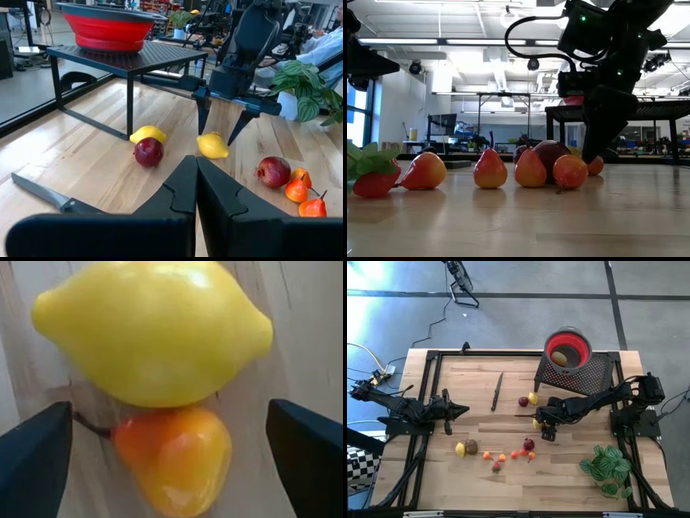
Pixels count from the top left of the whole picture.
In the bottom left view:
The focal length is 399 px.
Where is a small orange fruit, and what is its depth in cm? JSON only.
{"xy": [171, 457], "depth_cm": 10.8}
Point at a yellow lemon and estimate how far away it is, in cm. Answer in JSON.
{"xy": [151, 325], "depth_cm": 9.8}
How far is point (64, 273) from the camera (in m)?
0.13
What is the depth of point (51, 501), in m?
0.09
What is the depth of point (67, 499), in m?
0.13
